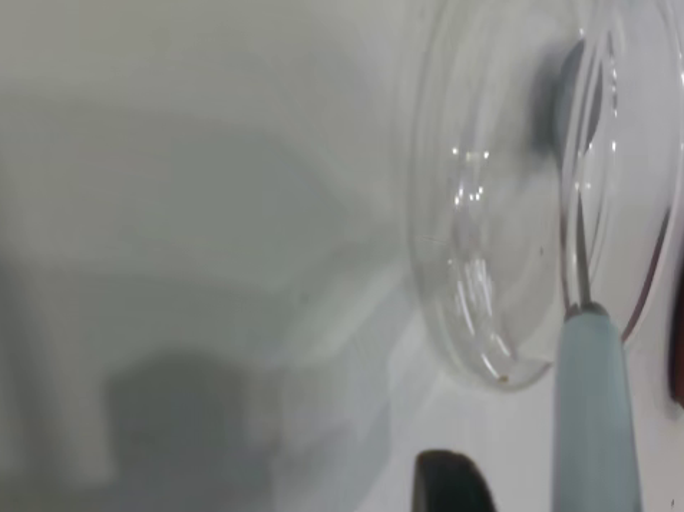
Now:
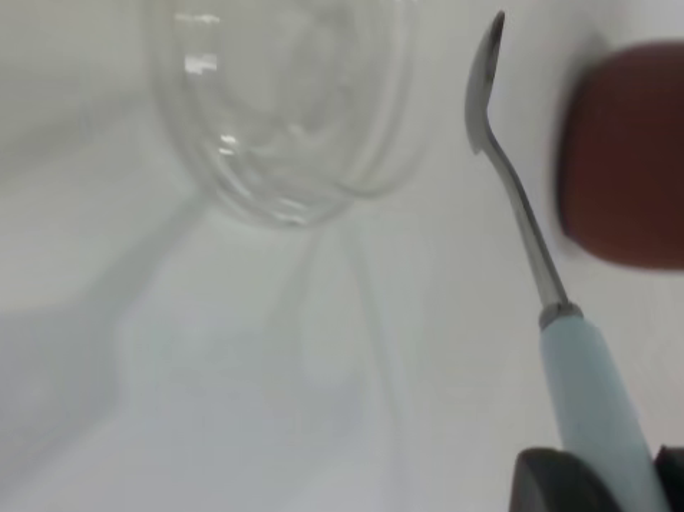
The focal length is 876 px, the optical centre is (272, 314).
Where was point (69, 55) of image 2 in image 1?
[359, 137]
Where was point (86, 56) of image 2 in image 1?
[371, 141]
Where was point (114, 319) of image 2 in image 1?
[343, 444]
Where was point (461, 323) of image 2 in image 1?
hidden
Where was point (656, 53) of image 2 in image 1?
out of view
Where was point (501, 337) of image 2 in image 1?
hidden
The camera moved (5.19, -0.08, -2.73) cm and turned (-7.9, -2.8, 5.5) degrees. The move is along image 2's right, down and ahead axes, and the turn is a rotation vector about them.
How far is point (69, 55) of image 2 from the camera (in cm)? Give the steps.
Same point in image 1: (359, 137)
Lens distortion: small
Without the rotation = (359, 137) rotated by (7.9, 2.8, -5.5) degrees = (383, -5)
Shift in x = 383 - 69 = 314 px
Pixels from centre = 383 - 272 = 111 px
Depth = (focal length * move right - pixels from centre * move ahead) / shift = (876 * 5.19 - 111 * (-2.73)) / 314 = (4546.44 - (-303.03)) / 314 = 4849.47 / 314 = 15.4 cm
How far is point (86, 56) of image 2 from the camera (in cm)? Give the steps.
Same point in image 1: (371, 141)
Lens distortion: small
Without the rotation = (371, 141) rotated by (7.9, 2.8, -5.5) degrees = (396, -2)
Shift in x = 396 - 86 = 310 px
Pixels from centre = 396 - 272 = 124 px
Depth = (focal length * move right - pixels from centre * move ahead) / shift = (876 * 5.19 - 124 * (-2.73)) / 310 = (4546.44 - (-338.52)) / 310 = 4884.96 / 310 = 15.8 cm
